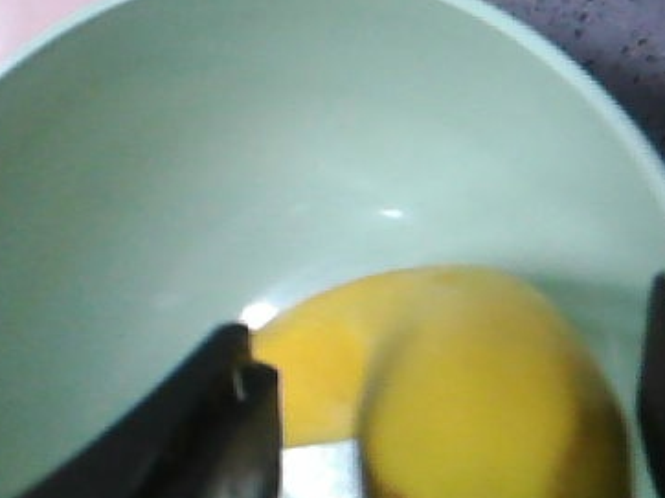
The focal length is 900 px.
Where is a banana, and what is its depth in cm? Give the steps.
Location: (482, 414)
Opposite edges: (362, 481), (614, 397)
Size in pixels = √((614 - 362)² + (481 - 397)²) = 266 px
True size ≈ 3.5 cm
Depth = focal length × true size / size in pixels = 900 × 3.5 / 266 = 11.8 cm
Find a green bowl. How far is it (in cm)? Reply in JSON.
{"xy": [248, 135], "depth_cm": 24.0}
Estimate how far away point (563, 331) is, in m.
0.131
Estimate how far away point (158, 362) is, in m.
0.246
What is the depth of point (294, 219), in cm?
25.7
